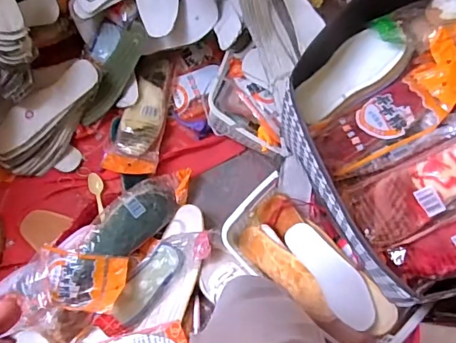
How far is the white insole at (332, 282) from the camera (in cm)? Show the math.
Endpoints: (298, 223), (370, 328)
Actual size ~ 18.9 cm
Size in pixels = sqrt((370 - 298)**2 + (328 - 223)**2) = 127 px
Focal length ~ 460 px
Distance = focal length * actual size / size in pixels = 460 * 18.9 / 127 = 68.5 cm
